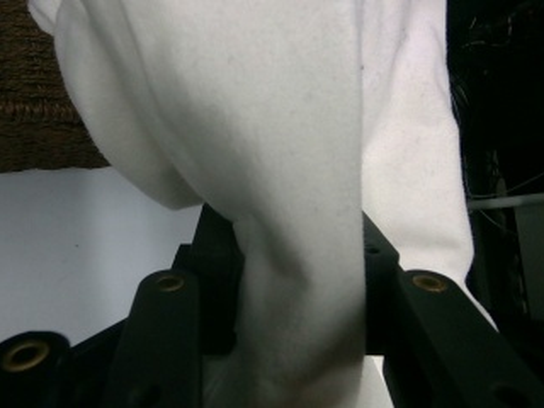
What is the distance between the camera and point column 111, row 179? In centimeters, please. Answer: 27.6 cm
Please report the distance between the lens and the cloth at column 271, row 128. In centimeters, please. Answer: 6.6 cm
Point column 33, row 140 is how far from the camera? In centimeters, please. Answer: 18.1 cm
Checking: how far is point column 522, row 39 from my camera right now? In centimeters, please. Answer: 160.1 cm
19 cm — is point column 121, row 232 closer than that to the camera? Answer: no
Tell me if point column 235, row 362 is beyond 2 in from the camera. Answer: yes
